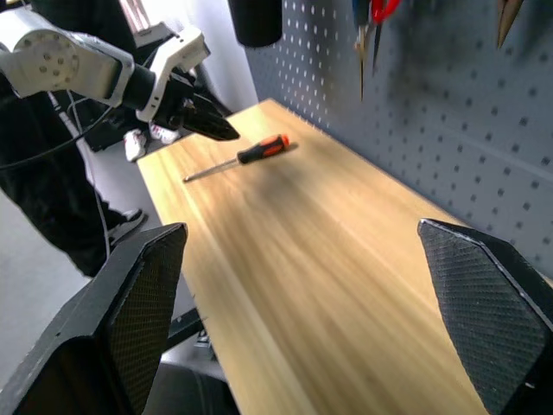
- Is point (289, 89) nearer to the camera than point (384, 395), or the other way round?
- Point (384, 395)
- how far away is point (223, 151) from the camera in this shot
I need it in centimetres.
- Roughly 59.5 centimeters
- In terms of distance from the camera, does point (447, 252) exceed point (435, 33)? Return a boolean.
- False
